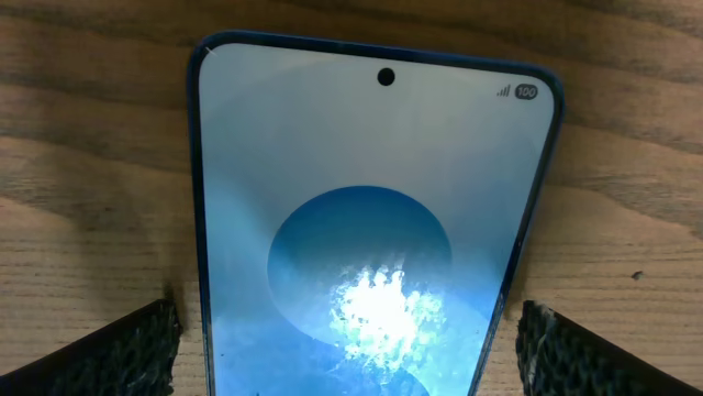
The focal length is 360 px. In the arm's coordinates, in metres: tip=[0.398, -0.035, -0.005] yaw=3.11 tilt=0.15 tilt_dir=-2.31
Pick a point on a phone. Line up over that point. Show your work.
Phone: at (374, 209)
Where the gripper would land: (350, 325)
Error right in the picture ~ 0.005 m
Error up in the picture ~ 0.033 m
Picture right, in the arm's axes = (cos(yaw), sin(yaw)) = (cos(3.11), sin(3.11)) = (-1.000, 0.032)
Picture up, in the arm's axes = (-sin(yaw), cos(yaw)) = (-0.032, -1.000)
Move = error right * picture right + error up * picture up = 0.005 * (-1.000, 0.032) + 0.033 * (-0.032, -1.000) = (-0.006, -0.033) m
Goal = tip + move = (0.398, -0.035) + (-0.006, -0.033) = (0.392, -0.068) m
Distance to move = sqrt((-0.006)**2 + (-0.033)**2) = 0.034 m
Lined up before moving (within 0.02 m)? 0.034 >= 0.02, so no
